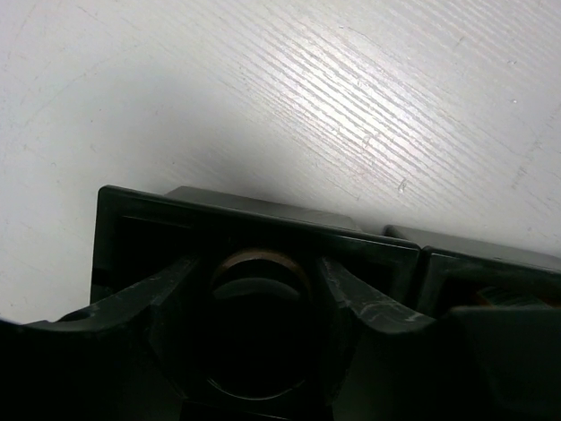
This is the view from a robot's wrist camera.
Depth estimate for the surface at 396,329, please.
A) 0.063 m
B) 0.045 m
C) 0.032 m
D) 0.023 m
A)
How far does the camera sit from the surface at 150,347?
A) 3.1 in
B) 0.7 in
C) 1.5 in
A)
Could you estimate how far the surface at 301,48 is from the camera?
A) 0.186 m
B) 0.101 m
A)
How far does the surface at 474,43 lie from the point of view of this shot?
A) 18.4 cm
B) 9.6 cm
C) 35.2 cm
A)
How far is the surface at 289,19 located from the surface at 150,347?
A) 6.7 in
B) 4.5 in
A)
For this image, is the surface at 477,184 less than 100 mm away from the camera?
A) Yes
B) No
B)
